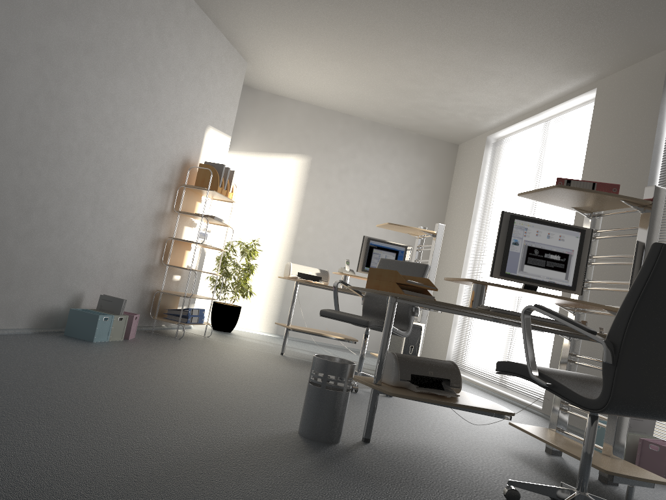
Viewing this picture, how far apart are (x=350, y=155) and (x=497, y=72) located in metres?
2.53

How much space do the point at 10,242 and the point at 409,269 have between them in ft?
9.32

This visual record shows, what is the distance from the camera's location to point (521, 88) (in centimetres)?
563

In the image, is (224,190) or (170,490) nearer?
(170,490)

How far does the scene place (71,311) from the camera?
4.14m

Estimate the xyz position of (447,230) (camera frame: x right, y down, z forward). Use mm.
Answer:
(1518, -254, 7627)

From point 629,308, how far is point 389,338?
118 cm

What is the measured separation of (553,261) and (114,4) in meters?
3.50

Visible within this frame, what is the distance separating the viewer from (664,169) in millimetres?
4264

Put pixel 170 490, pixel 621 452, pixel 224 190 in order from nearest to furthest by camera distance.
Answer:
1. pixel 170 490
2. pixel 621 452
3. pixel 224 190

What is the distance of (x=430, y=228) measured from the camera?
7.74m

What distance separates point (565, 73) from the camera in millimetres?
5139

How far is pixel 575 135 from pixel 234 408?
4.16 meters

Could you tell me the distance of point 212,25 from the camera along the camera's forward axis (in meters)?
5.56

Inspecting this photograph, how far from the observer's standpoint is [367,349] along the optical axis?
24.6 ft

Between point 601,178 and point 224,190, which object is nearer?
point 601,178

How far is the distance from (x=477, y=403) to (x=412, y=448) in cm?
39

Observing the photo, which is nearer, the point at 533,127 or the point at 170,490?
the point at 170,490

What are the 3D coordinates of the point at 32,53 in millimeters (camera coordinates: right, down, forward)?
(-1847, -1207, 3550)

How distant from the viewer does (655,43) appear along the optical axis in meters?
4.35

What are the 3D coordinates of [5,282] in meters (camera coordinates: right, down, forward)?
(-2.08, 0.21, 3.66)

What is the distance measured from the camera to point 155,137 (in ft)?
16.3

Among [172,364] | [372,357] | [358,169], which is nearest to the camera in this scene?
[172,364]
